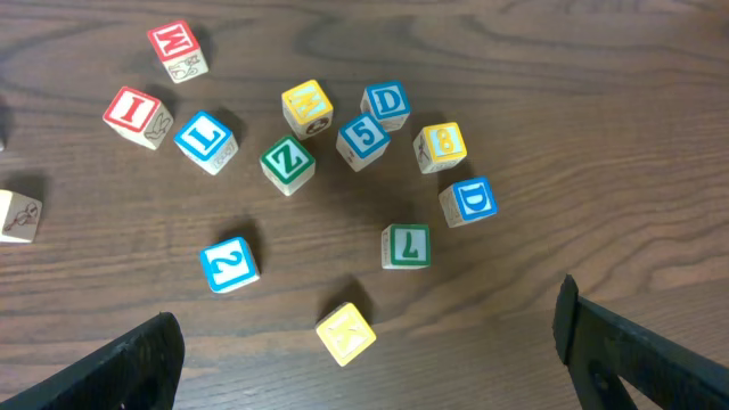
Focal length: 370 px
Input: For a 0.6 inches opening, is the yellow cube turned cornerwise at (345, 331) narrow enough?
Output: No.
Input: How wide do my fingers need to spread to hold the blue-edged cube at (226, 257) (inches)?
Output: The breadth of the blue-edged cube at (226, 257) is about 1.3 inches.
